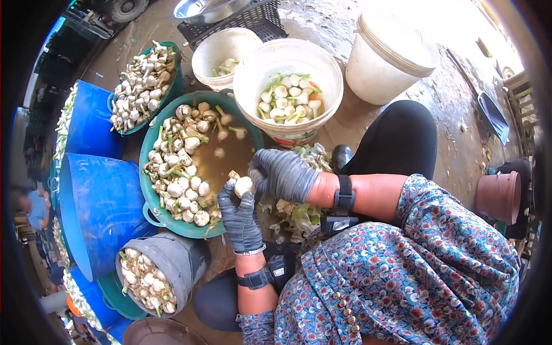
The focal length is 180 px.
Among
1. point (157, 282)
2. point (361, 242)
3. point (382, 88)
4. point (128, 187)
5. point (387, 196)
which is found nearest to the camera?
point (361, 242)

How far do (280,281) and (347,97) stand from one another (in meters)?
0.776

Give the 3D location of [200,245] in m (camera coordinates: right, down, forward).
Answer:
(-0.329, 0.298, 0.665)

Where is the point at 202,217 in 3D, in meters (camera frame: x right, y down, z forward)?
(-0.271, 0.153, 0.590)

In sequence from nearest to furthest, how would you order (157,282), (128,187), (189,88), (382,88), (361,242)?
(361,242), (157,282), (382,88), (128,187), (189,88)

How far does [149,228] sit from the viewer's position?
69.3cm

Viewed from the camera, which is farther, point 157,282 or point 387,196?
point 157,282

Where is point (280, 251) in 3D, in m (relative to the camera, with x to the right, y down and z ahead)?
(0.013, 0.277, 0.604)

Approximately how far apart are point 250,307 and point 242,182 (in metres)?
0.259

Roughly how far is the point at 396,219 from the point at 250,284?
300mm

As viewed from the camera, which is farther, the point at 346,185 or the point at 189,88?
the point at 189,88

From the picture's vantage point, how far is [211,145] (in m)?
0.616

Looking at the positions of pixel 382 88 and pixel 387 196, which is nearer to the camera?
pixel 387 196

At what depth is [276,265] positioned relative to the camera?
31.3cm

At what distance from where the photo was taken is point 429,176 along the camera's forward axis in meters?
0.279

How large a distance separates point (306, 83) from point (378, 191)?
0.473m

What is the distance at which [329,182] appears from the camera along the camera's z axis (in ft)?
0.946

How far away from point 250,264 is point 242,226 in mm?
81

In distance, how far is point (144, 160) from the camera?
0.603m

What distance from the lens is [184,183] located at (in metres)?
0.572

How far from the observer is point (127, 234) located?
1.735 feet

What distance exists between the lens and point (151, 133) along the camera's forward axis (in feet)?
1.962

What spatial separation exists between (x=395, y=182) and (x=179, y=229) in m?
0.679
